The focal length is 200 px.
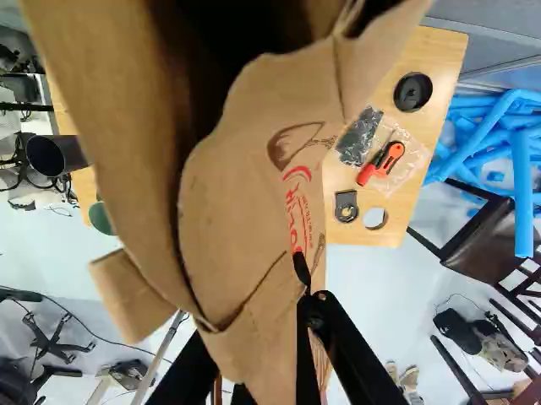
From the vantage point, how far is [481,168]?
109.5 cm

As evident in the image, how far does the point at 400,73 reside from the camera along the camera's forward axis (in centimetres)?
48.4

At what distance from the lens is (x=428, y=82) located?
0.476 meters

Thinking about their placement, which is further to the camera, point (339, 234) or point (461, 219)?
point (461, 219)

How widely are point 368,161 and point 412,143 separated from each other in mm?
126

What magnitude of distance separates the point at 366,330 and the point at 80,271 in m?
2.306

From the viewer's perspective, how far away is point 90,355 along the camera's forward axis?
1864mm

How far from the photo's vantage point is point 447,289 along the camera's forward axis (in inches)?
61.01

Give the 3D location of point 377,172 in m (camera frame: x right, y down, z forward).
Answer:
(0.272, -0.104, 0.556)

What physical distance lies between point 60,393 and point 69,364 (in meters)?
0.550

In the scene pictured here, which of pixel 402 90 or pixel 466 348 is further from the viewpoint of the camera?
pixel 466 348

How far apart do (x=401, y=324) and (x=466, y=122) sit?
1.567 meters

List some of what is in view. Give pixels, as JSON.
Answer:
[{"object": "open-mouthed bag", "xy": [254, 186]}]

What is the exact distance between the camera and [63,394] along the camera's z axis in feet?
6.698

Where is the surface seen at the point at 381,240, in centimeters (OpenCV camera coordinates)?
(32.8, 9.5, 64.4)

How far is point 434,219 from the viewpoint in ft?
4.411

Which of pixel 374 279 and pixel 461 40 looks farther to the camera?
pixel 374 279

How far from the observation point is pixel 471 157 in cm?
107.9
